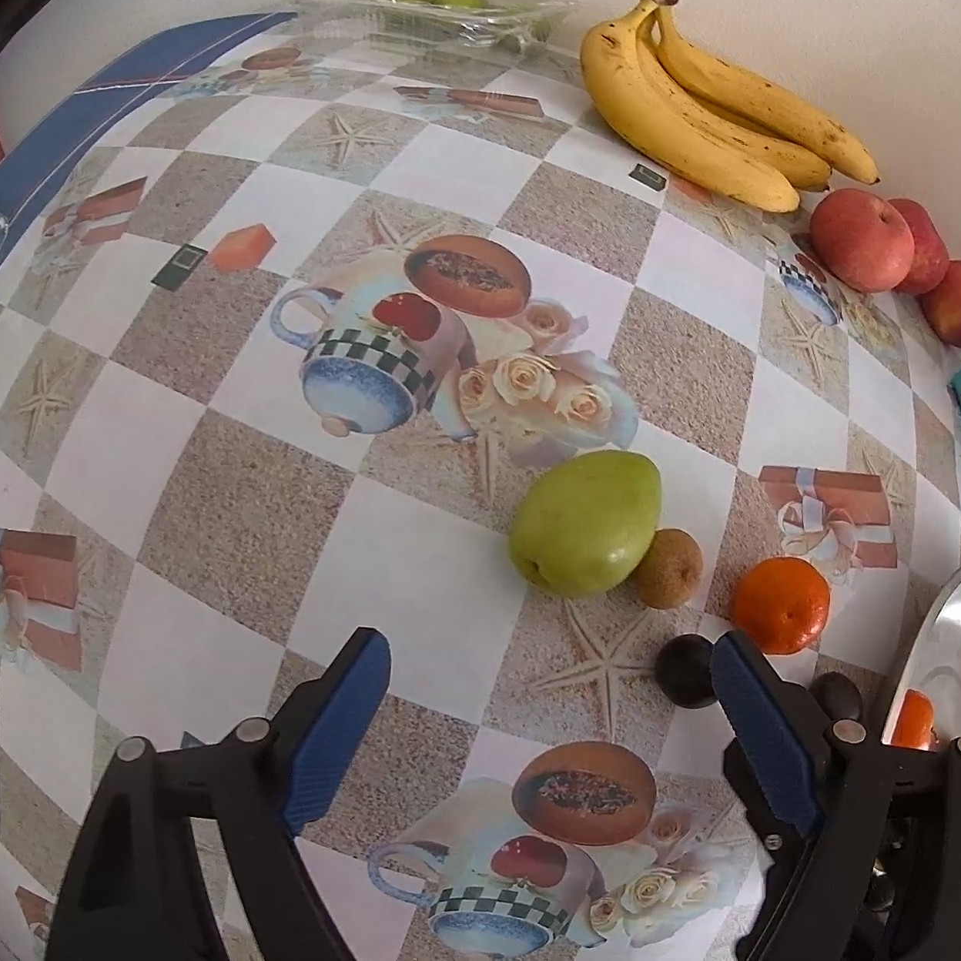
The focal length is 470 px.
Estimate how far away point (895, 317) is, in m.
0.262
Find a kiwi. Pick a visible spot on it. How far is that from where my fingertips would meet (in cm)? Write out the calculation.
Where the fingertips would meet: at (547, 626), depth ≈ 13.1 cm
Kiwi: at (665, 577), depth ≈ 14.4 cm
Ahead = object depth - fingertip depth = 14.4 - 13.1 = 1.3 cm
Right of the fingertips ≈ 3.7 cm
Down from the fingertips ≈ -1.1 cm
Straight-line distance = √(ahead² + right² + down²) = √(1.3² + 3.7² + (-1.1)²) = 4.1 cm
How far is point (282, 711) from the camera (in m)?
0.073
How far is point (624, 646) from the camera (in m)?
0.157
